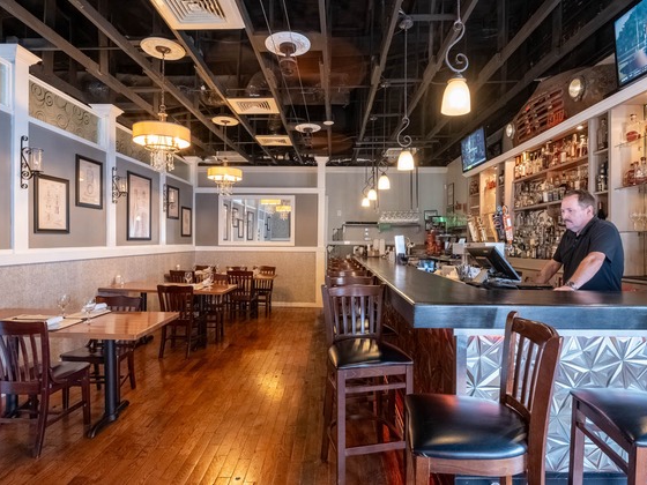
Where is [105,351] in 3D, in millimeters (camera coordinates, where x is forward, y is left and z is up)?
(3376, 1695, -852)

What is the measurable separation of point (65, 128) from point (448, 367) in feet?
15.8

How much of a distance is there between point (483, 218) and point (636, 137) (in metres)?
3.45

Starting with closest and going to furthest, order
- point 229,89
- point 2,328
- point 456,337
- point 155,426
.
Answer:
point 456,337 → point 2,328 → point 155,426 → point 229,89

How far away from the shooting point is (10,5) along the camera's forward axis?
3135mm

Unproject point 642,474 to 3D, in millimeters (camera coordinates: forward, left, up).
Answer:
(1309, -991, -718)

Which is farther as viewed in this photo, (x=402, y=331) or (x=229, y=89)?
(x=229, y=89)

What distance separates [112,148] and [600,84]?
574cm

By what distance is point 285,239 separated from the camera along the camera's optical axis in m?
9.46

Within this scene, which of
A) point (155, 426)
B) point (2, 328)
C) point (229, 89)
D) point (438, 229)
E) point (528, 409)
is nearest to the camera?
point (528, 409)

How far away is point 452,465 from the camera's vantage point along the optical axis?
1368 millimetres

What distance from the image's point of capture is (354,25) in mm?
4752

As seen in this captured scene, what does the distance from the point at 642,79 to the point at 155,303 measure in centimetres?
681

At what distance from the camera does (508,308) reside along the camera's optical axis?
1.95 m

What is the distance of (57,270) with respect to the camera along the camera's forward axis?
4.71 m

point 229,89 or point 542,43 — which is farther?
point 229,89

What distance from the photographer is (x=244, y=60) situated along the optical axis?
5412mm

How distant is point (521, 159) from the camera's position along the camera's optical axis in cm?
566

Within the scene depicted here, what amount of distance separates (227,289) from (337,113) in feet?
12.1

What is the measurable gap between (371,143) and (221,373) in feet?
15.9

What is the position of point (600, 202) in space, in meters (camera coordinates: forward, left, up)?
(4.06, -2.66, 0.38)

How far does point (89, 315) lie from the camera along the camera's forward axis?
354 centimetres

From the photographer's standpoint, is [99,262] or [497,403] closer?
[497,403]
